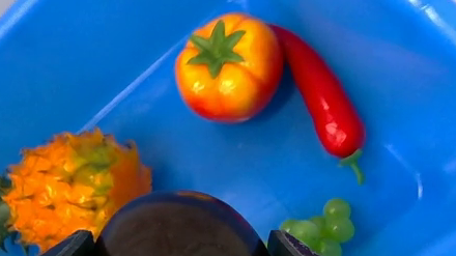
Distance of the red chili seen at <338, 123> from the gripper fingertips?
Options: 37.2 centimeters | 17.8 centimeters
17.8 centimeters
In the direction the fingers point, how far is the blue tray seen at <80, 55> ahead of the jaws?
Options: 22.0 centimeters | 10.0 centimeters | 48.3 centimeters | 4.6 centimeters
22.0 centimeters
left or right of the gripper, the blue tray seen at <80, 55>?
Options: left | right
left
